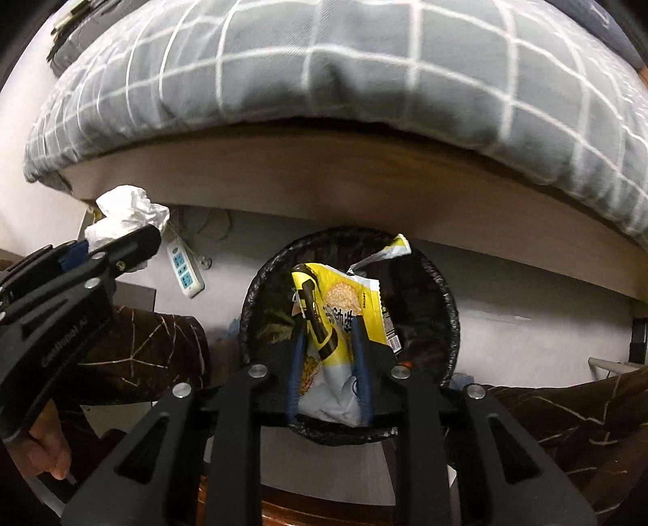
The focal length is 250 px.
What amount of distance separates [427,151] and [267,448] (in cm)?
70.6

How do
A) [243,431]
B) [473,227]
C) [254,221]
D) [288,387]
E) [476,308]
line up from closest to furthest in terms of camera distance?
[243,431] < [288,387] < [473,227] < [476,308] < [254,221]

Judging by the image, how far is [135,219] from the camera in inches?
4.14

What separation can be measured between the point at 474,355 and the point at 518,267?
0.26 metres

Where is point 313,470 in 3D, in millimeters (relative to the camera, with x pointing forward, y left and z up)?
(483, 45, -541)

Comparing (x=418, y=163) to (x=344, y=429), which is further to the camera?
(x=344, y=429)

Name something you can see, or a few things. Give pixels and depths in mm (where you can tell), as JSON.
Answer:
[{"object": "yellow snack wrapper", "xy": [344, 308], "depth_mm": 114}, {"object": "dark brown patterned rug", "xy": [154, 356]}]

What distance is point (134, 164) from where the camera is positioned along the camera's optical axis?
0.730ft

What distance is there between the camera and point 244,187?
10.19 inches

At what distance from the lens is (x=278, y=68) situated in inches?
3.43

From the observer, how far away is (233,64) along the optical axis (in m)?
0.09

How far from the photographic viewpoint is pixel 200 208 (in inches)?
25.01

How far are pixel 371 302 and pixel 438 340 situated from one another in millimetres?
238

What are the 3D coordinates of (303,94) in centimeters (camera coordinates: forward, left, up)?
(9.6, 1.3, 7.8)

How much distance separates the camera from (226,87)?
0.10 m

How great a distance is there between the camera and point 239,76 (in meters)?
0.09

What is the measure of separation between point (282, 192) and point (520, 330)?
2.127 feet

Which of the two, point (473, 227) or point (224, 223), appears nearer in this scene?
point (473, 227)
